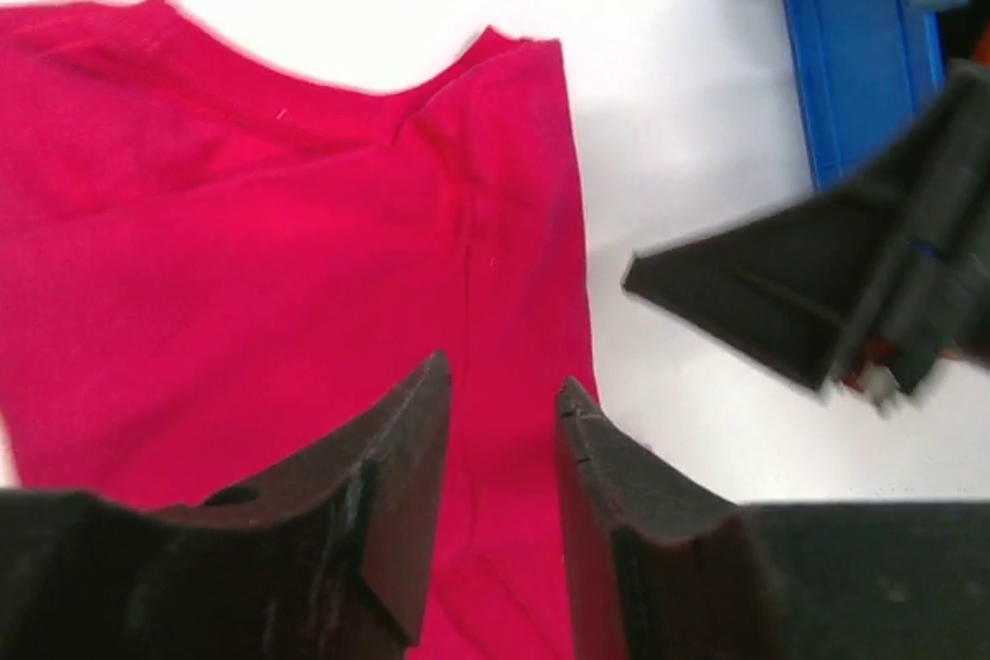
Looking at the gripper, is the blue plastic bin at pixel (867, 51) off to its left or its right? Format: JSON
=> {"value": "right"}
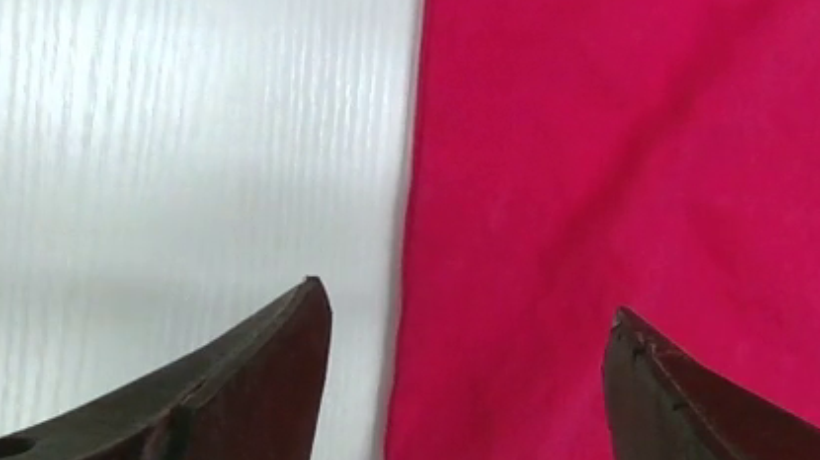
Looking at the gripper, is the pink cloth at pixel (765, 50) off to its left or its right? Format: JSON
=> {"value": "right"}
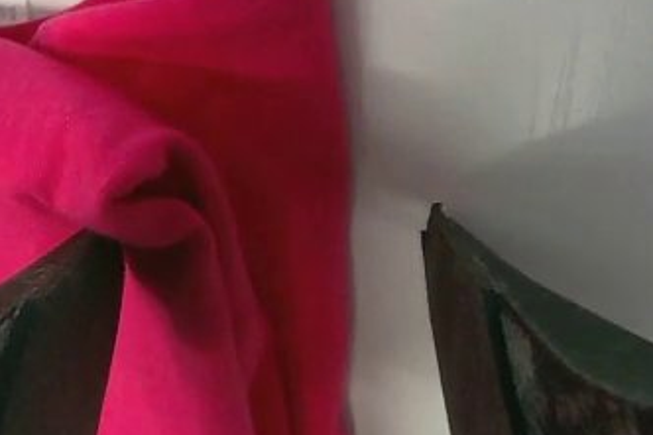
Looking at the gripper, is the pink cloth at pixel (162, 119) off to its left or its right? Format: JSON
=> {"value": "left"}
